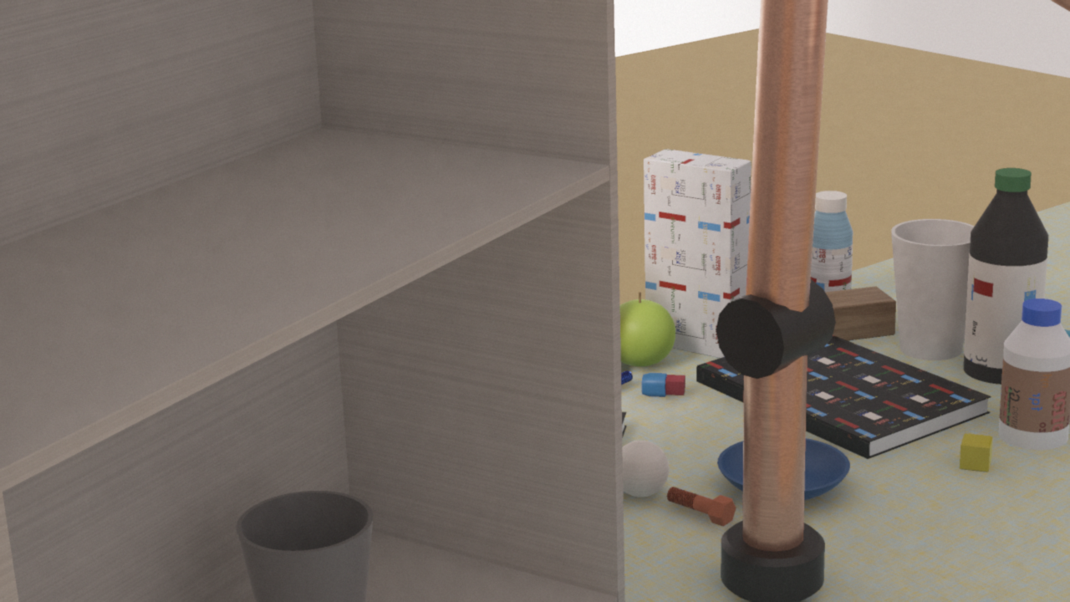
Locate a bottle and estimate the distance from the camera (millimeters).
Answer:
(1036, 380), 1387 millimeters

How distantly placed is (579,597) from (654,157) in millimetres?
530

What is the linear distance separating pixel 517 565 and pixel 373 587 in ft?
0.33

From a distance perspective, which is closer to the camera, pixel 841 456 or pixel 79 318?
pixel 79 318

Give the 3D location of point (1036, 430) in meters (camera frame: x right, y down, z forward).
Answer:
(0.399, 0.103, 1.401)

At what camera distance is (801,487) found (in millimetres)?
1183

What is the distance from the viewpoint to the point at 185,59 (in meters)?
1.07

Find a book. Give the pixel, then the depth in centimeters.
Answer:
[866, 398], 147.7 centimeters

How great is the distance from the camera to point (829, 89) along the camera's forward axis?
6552 mm

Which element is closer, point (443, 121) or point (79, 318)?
point (79, 318)

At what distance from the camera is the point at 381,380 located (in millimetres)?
1240

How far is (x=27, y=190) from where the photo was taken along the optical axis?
38.60 inches

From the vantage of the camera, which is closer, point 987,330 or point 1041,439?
point 1041,439

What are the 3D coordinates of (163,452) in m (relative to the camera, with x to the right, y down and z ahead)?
(-0.234, 0.096, 1.110)

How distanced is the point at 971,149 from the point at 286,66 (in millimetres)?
4830

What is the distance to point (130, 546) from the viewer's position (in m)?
1.10

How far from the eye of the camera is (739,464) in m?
1.38

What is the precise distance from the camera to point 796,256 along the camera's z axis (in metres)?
1.12

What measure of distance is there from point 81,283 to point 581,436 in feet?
1.25
